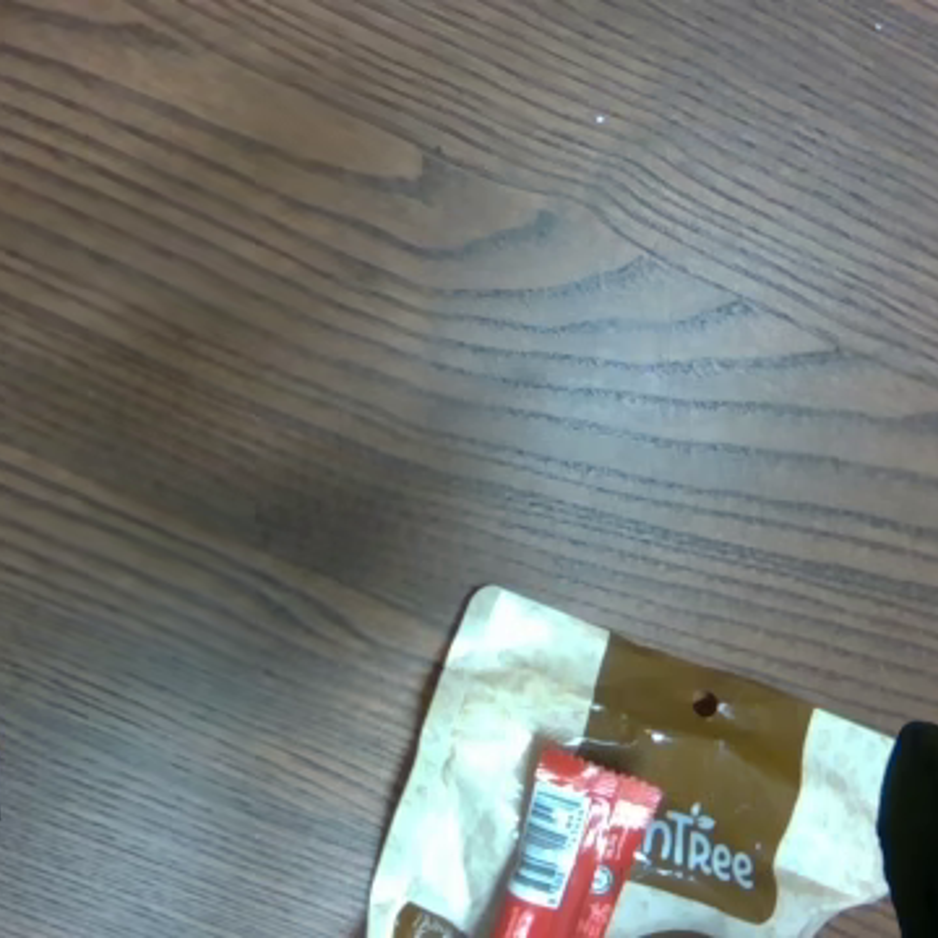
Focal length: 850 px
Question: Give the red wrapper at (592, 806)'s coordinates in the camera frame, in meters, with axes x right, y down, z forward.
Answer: (0.046, 0.091, 0.230)

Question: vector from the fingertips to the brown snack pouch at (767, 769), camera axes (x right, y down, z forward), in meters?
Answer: (0.105, 0.057, 0.161)

